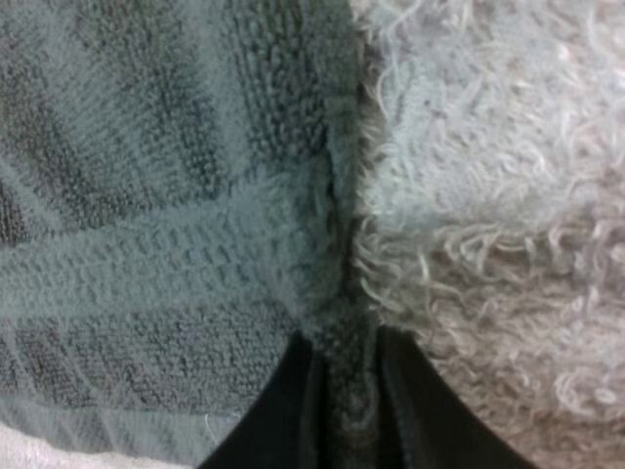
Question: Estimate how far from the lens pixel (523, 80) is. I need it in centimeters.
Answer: about 10.1 cm

